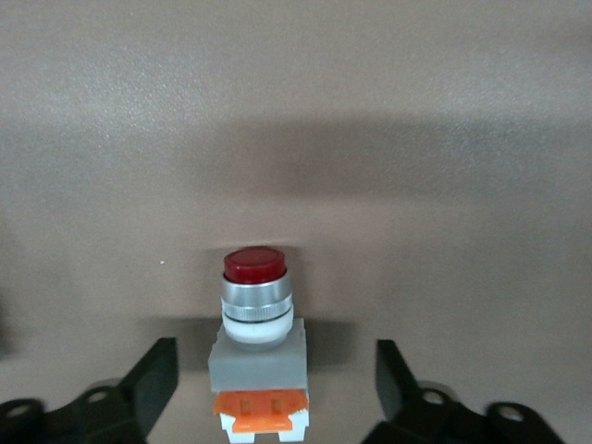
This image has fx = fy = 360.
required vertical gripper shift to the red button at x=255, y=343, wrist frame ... up: 0.8 inches
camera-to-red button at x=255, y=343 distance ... 5.3 inches
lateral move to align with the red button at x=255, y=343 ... left: 0.2 inches
